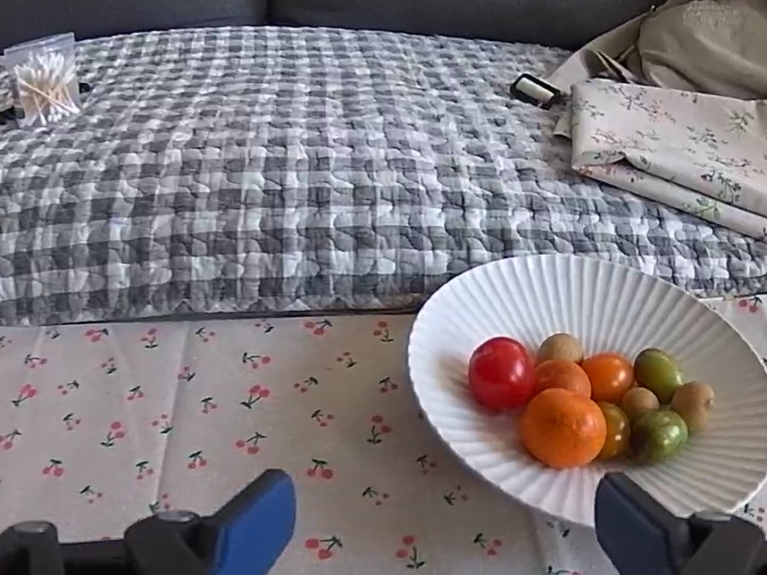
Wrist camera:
* **the red tomato located at (501, 364)_width (centimetres):** 3.4
* **nearer the camera, the grey checked quilt located at (263, 170) or the red tomato located at (501, 364):** red tomato
* **distance the red tomato located at (501, 364) to the grey checked quilt located at (263, 170) (centimetres):** 23.6
* **distance from camera to the white ribbed plate (centimetres):** 42.7
